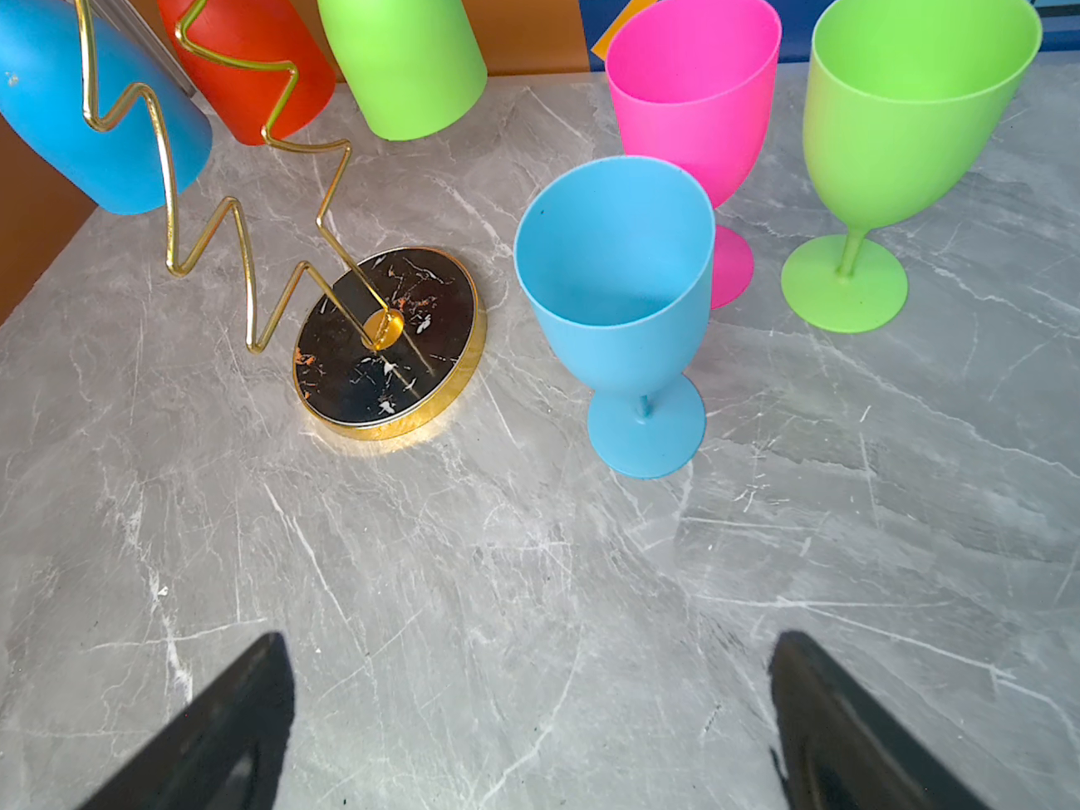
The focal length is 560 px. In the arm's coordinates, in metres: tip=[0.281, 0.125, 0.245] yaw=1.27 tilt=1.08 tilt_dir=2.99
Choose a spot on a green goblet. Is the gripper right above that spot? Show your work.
Green goblet: at (923, 50)
Spot straight below the gripper: (648, 712)
Offset right in the image ≈ 0.177 m
Offset up in the image ≈ 0.251 m
Image right, in the arm's axes = (cos(yaw), sin(yaw)) = (cos(1.27), sin(1.27)) = (0.296, 0.955)
Image up, in the arm's axes = (-sin(yaw), cos(yaw)) = (-0.955, 0.296)
Move = offset right × image right + offset up × image up = 0.177 × (0.296, 0.955) + 0.251 × (-0.955, 0.296) = (-0.187, 0.243) m
New position = tip + move = (0.281, 0.125) + (-0.187, 0.243) = (0.094, 0.368) m
Distance to move = √((-0.187)² + 0.243²) = 0.307 m
Lined up (within 0.02 m)? 0.307 ≥ 0.02, so no
